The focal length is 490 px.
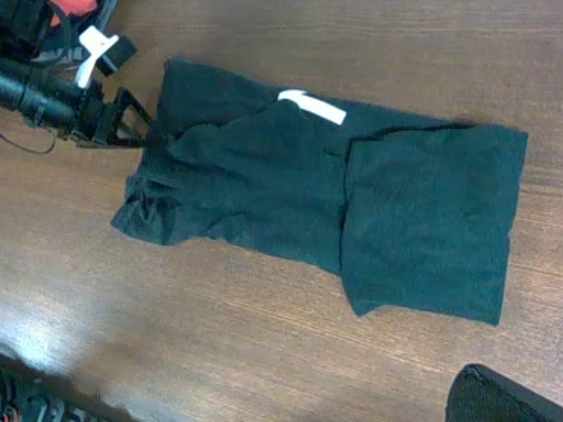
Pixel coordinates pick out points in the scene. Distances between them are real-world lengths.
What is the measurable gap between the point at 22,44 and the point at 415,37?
1.406 ft

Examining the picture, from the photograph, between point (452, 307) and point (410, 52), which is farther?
point (410, 52)

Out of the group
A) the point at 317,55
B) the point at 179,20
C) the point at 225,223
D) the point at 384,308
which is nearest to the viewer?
the point at 384,308

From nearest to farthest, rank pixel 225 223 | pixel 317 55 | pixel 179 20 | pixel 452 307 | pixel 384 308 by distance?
pixel 452 307, pixel 384 308, pixel 225 223, pixel 317 55, pixel 179 20

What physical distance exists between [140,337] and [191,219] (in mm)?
144

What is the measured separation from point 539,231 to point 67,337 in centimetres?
50.8

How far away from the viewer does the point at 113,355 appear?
535 millimetres

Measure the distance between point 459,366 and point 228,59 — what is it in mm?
442

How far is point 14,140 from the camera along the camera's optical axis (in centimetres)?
70.7

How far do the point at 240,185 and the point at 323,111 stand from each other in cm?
12.3

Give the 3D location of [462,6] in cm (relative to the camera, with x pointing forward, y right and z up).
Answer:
(56.7, 19.6, 22.5)

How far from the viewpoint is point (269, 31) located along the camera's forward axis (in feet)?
2.085

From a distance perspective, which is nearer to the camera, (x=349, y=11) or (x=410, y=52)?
(x=410, y=52)

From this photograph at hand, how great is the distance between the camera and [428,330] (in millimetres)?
461

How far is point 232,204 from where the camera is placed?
1.776ft

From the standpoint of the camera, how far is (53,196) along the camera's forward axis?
64.3 centimetres

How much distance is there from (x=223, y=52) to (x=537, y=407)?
0.625 m

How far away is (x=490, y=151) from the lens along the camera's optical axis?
0.468 m

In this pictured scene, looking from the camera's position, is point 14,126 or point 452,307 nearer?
point 452,307

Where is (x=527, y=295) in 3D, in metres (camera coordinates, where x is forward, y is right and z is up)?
(0.450, 0.208, -0.072)

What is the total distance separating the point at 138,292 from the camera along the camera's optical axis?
0.555m

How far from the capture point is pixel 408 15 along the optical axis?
58.3 cm

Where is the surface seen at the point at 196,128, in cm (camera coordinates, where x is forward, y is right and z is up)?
(54.8, -9.7, 9.3)
